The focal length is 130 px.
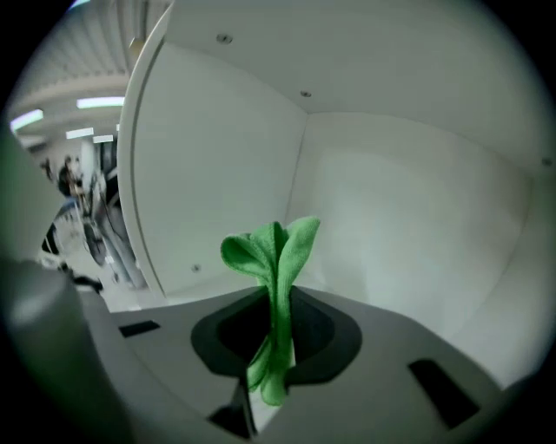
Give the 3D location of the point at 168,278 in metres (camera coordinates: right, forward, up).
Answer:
(-0.158, 0.144, -0.081)

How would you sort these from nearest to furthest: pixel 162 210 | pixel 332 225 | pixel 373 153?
pixel 162 210 → pixel 373 153 → pixel 332 225

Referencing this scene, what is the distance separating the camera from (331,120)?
0.17 metres

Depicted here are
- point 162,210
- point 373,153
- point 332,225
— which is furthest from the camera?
point 332,225

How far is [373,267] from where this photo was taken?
0.17 metres

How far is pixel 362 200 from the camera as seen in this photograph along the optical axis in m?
0.17

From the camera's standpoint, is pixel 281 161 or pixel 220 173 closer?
pixel 220 173

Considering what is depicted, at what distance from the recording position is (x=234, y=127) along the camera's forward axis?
0.14m

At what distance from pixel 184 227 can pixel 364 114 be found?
29.2 centimetres

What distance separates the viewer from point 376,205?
0.16m

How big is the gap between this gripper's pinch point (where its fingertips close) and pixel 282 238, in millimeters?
40

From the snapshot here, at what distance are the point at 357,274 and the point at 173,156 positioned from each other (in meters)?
0.30

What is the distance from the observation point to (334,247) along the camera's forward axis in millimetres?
215

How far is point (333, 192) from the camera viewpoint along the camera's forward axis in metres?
0.20

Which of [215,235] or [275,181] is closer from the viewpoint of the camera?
[215,235]

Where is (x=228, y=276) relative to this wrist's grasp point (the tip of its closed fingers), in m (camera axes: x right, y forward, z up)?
(-0.086, 0.111, -0.046)

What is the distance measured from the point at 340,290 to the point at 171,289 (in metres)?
0.28

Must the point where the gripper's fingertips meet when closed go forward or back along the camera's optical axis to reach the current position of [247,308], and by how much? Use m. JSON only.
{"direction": "back", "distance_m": 0.037}

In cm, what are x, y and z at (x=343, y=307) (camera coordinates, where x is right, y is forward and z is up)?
(3.7, 6.4, -5.0)

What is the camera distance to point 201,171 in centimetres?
13.6

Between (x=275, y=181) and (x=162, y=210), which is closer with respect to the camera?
(x=162, y=210)

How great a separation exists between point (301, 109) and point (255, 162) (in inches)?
5.09

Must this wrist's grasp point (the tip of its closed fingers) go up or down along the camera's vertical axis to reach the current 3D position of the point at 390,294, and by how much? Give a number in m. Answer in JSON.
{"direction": "down", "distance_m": 0.059}

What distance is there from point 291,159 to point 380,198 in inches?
6.32

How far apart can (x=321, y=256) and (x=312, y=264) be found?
0.03m

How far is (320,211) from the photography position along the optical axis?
22.6 cm

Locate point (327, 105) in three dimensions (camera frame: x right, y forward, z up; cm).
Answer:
(7.0, 14.7, 16.9)
